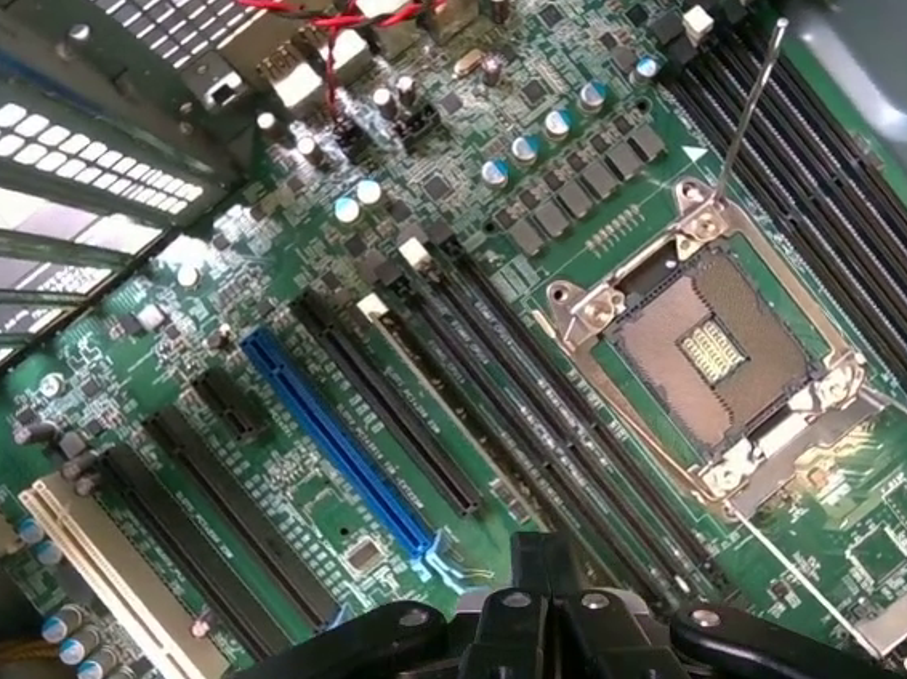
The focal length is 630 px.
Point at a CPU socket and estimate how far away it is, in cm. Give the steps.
Position in the image: (720, 349)
Edges: (624, 420), (799, 277)
Span in the image = √((799 − 624)² + (420 − 277)²) = 226 px
True span ≈ 7.8 cm
Distance = focal length × true span / span in the image = 630 × 7.8 / 226 = 21.7 cm
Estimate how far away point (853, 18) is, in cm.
19.8
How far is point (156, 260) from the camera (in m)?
0.212
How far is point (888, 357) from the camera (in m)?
0.211
